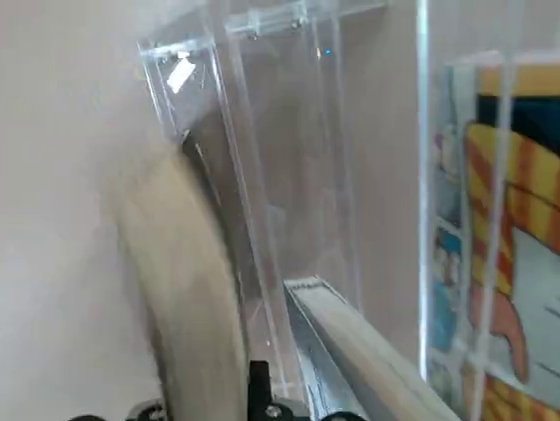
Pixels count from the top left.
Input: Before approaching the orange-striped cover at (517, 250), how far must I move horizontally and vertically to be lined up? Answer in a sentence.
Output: The planar move that aligns the end effector with the orange-striped cover at (517, 250) is 3.0 inches right and 2.3 inches up.
